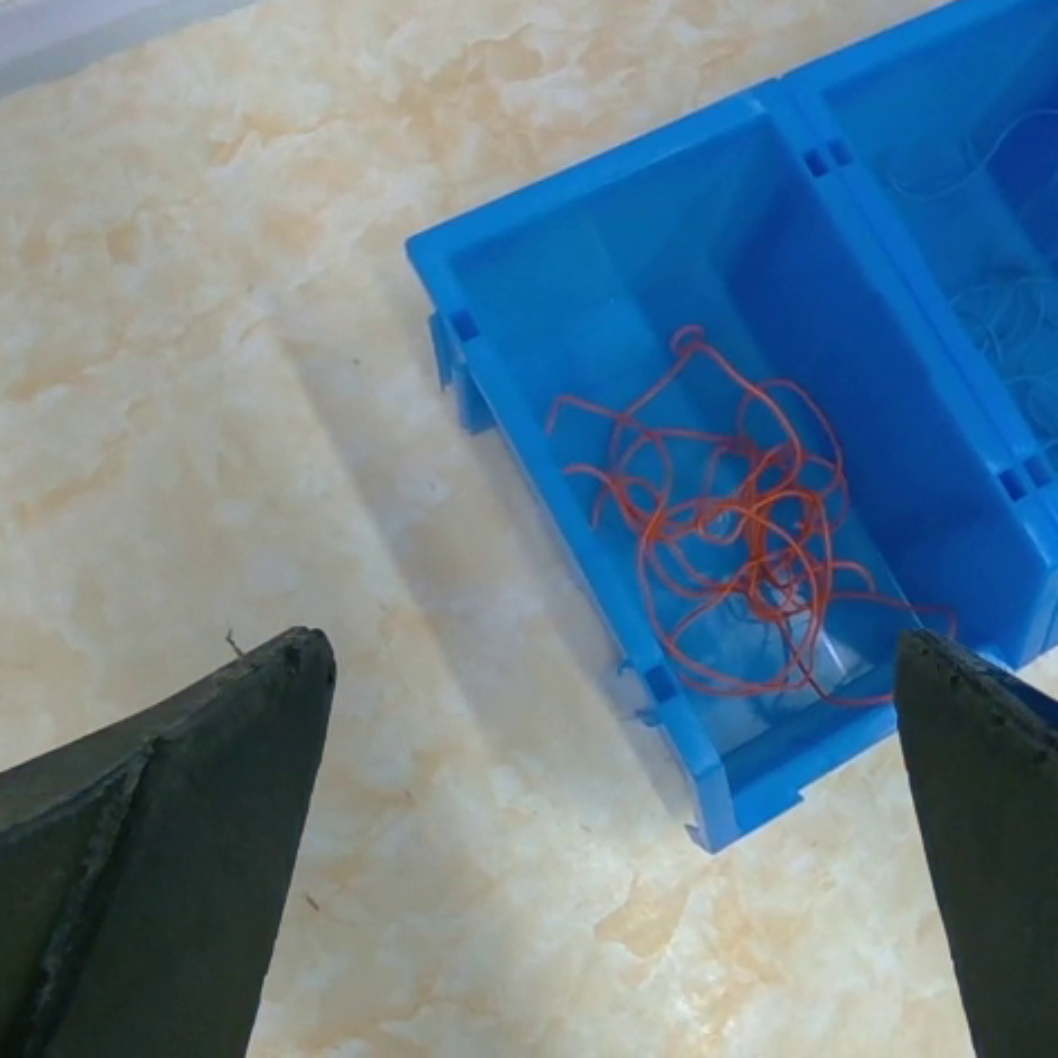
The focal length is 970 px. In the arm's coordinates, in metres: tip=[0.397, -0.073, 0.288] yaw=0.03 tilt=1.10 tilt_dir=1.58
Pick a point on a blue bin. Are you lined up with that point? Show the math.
Blue bin: at (694, 229)
Spot straight below the gripper: (573, 713)
Offset right in the picture ≈ 0.046 m
Offset up in the picture ≈ 0.194 m
Picture right, in the arm's axes = (cos(yaw), sin(yaw)) = (cos(0.03), sin(0.03)) = (1.000, 0.030)
Picture up, in the arm's axes = (-sin(yaw), cos(yaw)) = (-0.030, 1.000)
Move = offset right × picture right + offset up × picture up = 0.046 × (1.000, 0.030) + 0.194 × (-0.030, 1.000) = (0.040, 0.195) m
Goal = tip + move = (0.397, -0.073) + (0.040, 0.195) = (0.437, 0.122) m
Distance to move = √(0.040² + 0.195²) = 0.199 m
Lined up (within 0.02 m)? 0.199 ≥ 0.02, so no
